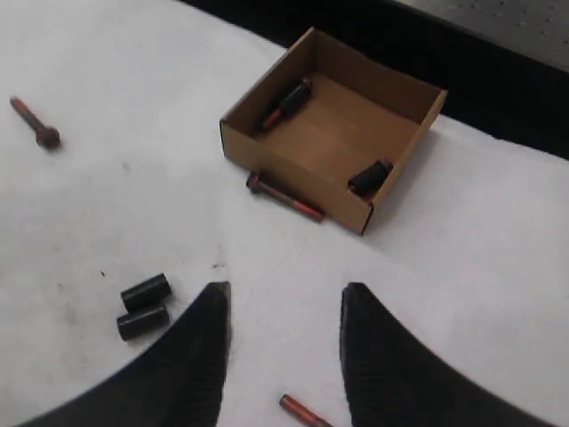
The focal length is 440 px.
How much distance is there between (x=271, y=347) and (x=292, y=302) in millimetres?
38

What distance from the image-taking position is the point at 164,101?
1.451ft

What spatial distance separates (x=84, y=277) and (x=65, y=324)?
0.122 ft

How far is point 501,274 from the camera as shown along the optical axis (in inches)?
14.48

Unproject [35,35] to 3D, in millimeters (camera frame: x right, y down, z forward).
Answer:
(-276, -173, 476)

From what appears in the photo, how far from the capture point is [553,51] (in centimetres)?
43.6

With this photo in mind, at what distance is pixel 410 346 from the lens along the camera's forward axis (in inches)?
3.29

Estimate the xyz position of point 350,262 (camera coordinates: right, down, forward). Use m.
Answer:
(0.052, 0.057, 0.365)

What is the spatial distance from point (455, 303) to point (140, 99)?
0.35 meters

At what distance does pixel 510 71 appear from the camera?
452 millimetres

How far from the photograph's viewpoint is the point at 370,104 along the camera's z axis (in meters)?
0.46

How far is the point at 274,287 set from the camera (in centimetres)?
35.0

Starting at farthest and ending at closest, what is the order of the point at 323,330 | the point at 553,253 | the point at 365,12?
the point at 365,12 > the point at 553,253 > the point at 323,330

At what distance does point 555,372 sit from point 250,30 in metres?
0.45

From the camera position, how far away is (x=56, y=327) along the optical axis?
32.4cm

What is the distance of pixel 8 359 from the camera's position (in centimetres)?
31.1

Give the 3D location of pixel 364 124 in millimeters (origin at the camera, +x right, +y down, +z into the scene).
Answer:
(76, -72, 441)

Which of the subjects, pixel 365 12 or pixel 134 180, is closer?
pixel 134 180

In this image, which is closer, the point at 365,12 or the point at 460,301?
the point at 460,301

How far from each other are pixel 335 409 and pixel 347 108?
28.2 cm

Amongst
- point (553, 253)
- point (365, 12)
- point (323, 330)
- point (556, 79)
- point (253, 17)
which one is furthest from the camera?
point (253, 17)

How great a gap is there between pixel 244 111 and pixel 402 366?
33.7 cm

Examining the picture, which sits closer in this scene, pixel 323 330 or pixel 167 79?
pixel 323 330
